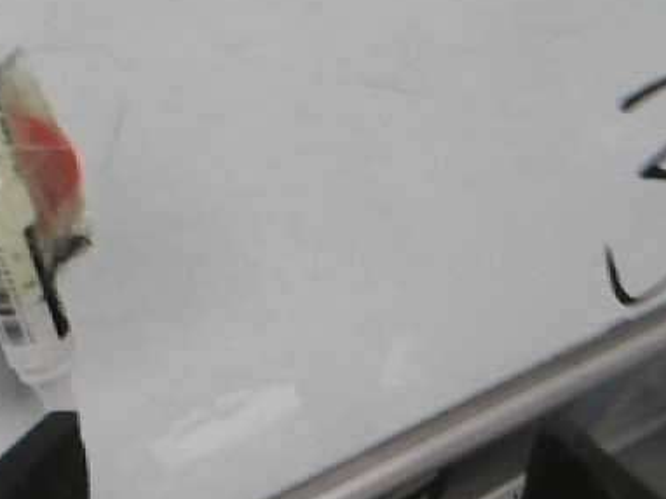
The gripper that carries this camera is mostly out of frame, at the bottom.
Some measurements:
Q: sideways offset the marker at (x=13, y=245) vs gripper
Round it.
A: 2 inches left
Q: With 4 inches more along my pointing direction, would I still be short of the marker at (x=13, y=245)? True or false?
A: False
